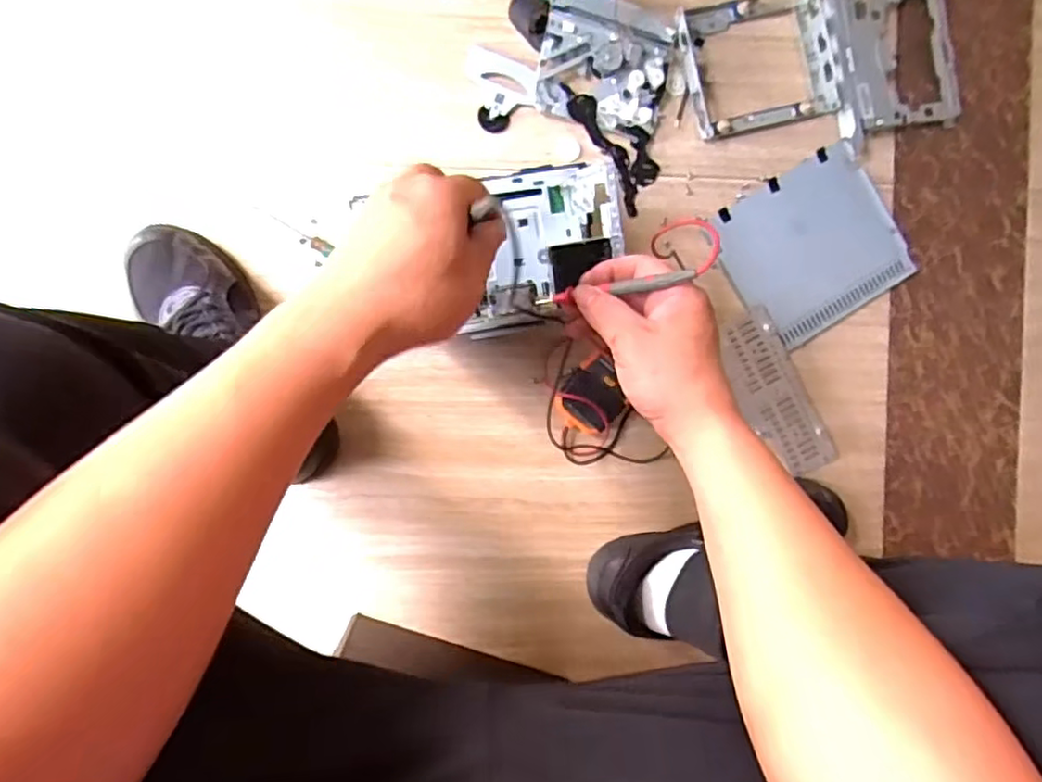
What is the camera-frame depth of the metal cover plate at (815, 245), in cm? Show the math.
Edge pixels: (735, 292), (883, 203)
Real size across the line of sight ≈ 17.8 cm
Size in the image = √((883 − 735)² + (292 − 203)²) = 173 px
Focal length ≈ 640 px
Distance from the camera = focal length × real size ÷ size in the image = 640 × 17.8 ÷ 173 = 65.8 cm
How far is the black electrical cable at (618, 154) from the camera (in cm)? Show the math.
Edge pixels: (560, 85), (637, 215)
Real size across the line of sight ≈ 14.8 cm
Size in the image = √((637 − 560)² + (215 − 85)²) = 151 px
Distance from the camera = focal length × real size ÷ size in the image = 640 × 14.8 ÷ 151 = 62.7 cm
